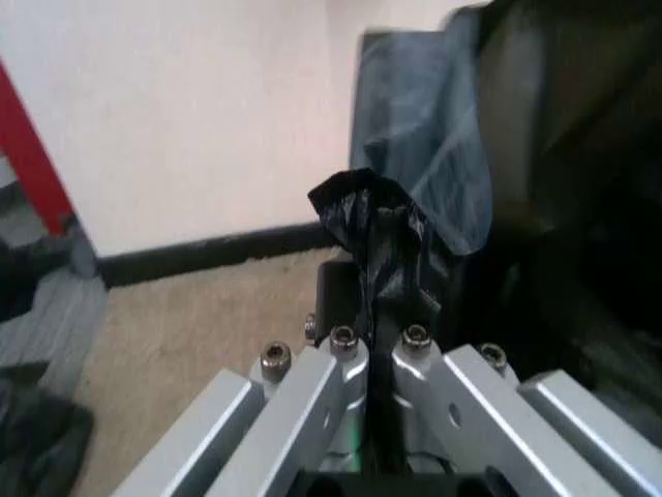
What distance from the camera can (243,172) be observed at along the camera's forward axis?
564 millimetres

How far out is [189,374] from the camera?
50.4 cm

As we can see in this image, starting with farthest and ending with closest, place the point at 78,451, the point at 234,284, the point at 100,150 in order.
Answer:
the point at 234,284, the point at 100,150, the point at 78,451

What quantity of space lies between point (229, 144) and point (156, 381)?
0.292 m

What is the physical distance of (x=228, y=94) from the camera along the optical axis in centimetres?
49.6

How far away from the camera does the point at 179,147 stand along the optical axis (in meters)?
0.524

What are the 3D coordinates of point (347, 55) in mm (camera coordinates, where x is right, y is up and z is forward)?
(28, 219, 495)

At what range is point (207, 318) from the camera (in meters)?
0.571

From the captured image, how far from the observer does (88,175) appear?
52.2 centimetres

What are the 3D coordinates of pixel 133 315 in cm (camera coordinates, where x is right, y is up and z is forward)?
(-33.4, -8.0, 57.3)

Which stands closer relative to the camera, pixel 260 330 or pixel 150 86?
pixel 150 86

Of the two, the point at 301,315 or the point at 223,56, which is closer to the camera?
the point at 223,56

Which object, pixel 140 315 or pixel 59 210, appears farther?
pixel 59 210

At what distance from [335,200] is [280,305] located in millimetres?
479

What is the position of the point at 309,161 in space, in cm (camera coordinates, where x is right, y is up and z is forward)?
(-3.2, 11.8, 57.4)

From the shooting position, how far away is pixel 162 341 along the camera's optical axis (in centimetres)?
54.0

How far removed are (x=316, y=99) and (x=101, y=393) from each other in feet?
1.506

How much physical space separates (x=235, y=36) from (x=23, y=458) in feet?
1.486

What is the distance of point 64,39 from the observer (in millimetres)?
428

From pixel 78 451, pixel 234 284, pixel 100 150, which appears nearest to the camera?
pixel 78 451

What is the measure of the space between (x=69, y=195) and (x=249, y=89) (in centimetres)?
32.0

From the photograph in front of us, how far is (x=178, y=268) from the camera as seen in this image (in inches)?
24.83

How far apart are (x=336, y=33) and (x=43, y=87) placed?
40.5cm
